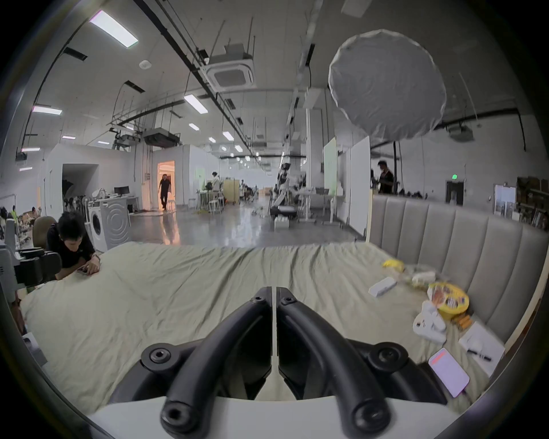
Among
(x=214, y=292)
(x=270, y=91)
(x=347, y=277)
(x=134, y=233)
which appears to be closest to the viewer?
(x=214, y=292)

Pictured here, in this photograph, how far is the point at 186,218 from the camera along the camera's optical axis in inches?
187.26

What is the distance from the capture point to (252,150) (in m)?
7.12

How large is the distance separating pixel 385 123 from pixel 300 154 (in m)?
6.45

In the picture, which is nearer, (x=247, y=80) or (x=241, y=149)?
(x=247, y=80)

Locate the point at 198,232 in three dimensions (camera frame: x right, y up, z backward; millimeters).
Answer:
(-1678, -275, -3343)

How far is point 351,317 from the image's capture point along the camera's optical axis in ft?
1.31

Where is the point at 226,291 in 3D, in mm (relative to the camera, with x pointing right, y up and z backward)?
(-182, -270, -553)

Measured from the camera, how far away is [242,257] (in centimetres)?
86.3

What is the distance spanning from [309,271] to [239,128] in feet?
26.24

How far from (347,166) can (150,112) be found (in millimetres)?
6253

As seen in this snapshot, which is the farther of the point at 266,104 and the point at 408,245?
the point at 266,104

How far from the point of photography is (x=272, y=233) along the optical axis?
317.4 cm

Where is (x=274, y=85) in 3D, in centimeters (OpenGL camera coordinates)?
(-1.1, 496.3, -468.8)

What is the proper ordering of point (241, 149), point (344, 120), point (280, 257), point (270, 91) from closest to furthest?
point (280, 257), point (270, 91), point (344, 120), point (241, 149)

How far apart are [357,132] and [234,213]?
6.13 metres

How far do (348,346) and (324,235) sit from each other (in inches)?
119.03

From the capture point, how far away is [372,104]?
779mm

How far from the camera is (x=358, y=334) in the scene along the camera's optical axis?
1.095 feet

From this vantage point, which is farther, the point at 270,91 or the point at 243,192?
the point at 243,192

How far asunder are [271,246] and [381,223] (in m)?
1.83

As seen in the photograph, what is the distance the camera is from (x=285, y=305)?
82 millimetres

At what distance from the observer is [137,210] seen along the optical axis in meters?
5.62
